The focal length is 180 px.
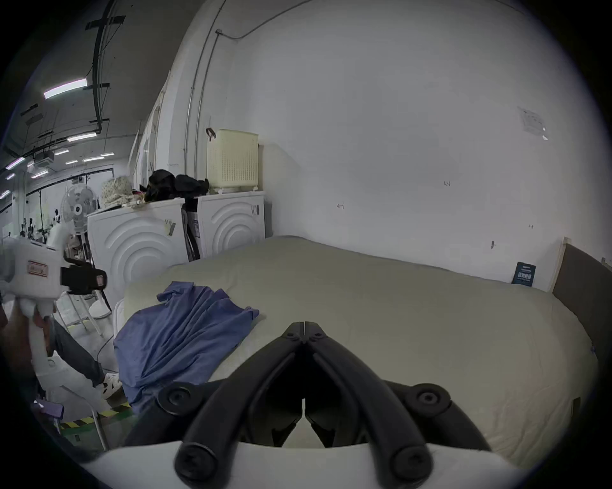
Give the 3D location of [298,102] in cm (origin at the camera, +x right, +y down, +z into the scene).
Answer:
(-6.1, -110.1, 112.0)

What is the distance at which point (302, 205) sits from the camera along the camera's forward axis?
4.316 feet

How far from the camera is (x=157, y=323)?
0.382 m

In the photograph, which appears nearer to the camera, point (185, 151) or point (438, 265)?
point (438, 265)

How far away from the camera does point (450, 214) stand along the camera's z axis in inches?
30.18

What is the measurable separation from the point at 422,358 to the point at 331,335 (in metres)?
0.234

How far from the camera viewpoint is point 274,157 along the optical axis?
4.477 feet

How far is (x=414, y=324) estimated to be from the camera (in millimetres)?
431

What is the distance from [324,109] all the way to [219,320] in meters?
1.350

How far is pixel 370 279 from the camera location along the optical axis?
2.343 ft

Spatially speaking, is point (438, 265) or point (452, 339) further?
point (438, 265)

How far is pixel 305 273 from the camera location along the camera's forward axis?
76.3cm

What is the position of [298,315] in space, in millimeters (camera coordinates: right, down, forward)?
(-22, 203, 493)

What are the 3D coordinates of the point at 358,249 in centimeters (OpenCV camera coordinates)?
(33.5, 2.6, 113.5)

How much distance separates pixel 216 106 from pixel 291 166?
1360 millimetres

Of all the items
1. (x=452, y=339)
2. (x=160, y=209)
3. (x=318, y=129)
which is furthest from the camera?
(x=318, y=129)

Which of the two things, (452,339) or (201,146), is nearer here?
(452,339)

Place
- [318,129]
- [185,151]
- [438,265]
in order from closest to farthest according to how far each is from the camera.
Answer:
1. [438,265]
2. [318,129]
3. [185,151]

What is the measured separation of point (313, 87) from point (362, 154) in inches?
27.18

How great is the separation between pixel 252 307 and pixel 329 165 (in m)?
0.993

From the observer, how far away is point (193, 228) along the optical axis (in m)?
0.979

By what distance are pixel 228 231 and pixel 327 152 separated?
33.23 inches

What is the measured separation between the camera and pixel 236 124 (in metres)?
1.553
